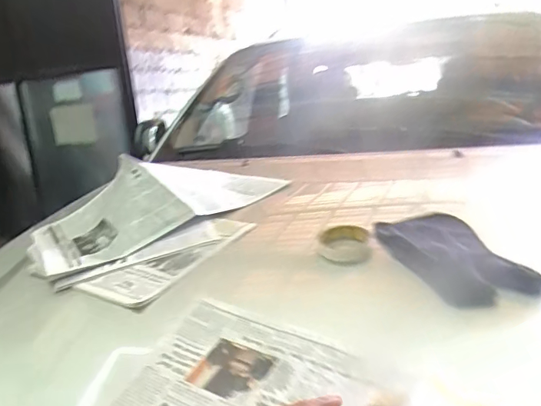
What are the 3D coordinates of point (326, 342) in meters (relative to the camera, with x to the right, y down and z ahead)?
(0.064, 0.158, 0.518)

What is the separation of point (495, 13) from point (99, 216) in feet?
5.908

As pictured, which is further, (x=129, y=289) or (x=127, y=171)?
(x=127, y=171)

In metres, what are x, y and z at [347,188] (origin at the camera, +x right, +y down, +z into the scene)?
(0.271, -0.050, 1.606)

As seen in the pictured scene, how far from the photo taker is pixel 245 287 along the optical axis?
4.208 ft

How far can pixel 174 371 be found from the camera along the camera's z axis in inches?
20.65

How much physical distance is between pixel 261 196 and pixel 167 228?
0.229 metres

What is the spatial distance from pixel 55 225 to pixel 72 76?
1.625 metres

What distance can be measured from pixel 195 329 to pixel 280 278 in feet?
2.458

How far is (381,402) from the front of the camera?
1.404ft

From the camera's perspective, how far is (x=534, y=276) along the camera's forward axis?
1.824 feet

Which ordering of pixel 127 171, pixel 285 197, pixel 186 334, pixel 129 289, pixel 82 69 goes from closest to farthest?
1. pixel 186 334
2. pixel 129 289
3. pixel 127 171
4. pixel 285 197
5. pixel 82 69

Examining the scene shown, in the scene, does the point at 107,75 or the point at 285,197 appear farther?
the point at 107,75

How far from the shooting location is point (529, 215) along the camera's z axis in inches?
59.41

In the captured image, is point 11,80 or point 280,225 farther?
point 11,80

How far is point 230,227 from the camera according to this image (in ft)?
2.688

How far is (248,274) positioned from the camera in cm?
128.9

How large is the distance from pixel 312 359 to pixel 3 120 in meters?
2.591

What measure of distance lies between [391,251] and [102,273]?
46.6 cm

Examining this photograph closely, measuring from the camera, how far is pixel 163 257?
2.492ft

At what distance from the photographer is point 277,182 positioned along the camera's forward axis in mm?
1027

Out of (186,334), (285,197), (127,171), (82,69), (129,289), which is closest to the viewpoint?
(186,334)

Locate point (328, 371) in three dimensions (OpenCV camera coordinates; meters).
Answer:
(0.062, 0.179, 0.487)
